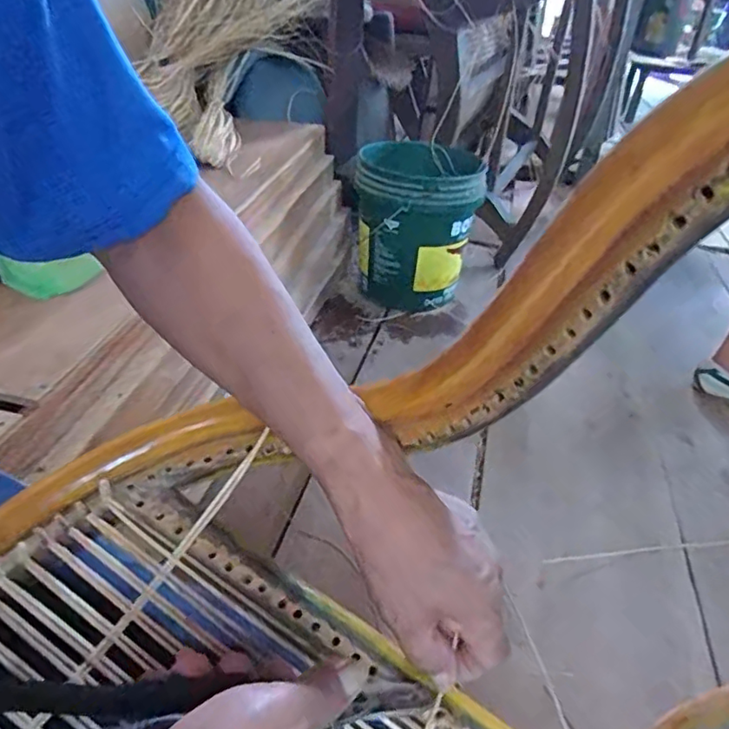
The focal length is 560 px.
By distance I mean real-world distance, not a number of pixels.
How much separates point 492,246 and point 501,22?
590 millimetres

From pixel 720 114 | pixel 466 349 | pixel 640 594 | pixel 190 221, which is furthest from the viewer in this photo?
pixel 640 594

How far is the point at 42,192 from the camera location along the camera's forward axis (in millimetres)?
269

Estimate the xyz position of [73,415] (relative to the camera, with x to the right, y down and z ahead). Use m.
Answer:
(-0.326, 0.057, 0.621)

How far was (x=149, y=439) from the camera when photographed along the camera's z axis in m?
0.37

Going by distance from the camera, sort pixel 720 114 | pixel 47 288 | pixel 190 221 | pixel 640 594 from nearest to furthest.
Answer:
pixel 720 114 < pixel 190 221 < pixel 47 288 < pixel 640 594

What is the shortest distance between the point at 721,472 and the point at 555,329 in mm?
922

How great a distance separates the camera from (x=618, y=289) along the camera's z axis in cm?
22.9

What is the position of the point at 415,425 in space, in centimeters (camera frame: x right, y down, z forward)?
(3.0, 3.6, 32.5)

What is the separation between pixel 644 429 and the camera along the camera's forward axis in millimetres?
1044

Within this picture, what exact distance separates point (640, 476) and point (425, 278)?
614mm

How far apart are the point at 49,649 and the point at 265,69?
4.484 feet

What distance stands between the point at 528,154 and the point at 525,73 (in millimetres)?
504

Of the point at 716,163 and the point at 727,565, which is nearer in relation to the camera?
the point at 716,163

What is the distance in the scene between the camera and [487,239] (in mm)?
1662

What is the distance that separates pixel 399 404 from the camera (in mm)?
325

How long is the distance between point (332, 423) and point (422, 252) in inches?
39.52

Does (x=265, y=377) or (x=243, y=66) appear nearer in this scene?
(x=265, y=377)

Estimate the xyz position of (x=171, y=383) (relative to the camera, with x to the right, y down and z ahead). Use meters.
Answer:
(-0.262, 0.025, 0.754)

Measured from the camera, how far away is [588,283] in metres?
0.23

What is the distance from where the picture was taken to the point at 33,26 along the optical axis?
0.23 metres

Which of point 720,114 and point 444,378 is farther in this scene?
point 444,378

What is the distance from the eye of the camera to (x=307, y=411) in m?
0.31
